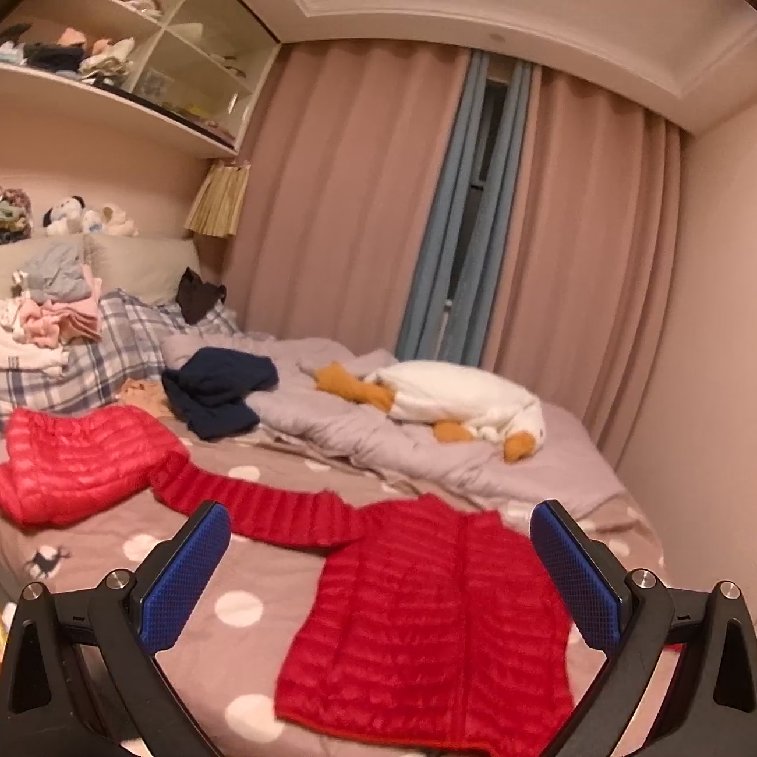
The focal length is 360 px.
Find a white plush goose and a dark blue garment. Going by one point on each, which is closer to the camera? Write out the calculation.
White plush goose: pixel (461, 402), depth: about 105.5 cm
Dark blue garment: pixel (215, 390), depth: about 92.9 cm
Comparison: 92.9 < 105.5
Answer: dark blue garment
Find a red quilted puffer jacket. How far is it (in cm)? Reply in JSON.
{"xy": [431, 618], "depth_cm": 43.6}
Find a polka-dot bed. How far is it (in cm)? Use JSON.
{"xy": [262, 577], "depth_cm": 49.2}
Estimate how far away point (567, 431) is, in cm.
129.4
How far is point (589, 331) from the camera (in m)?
1.485
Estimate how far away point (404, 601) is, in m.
0.478
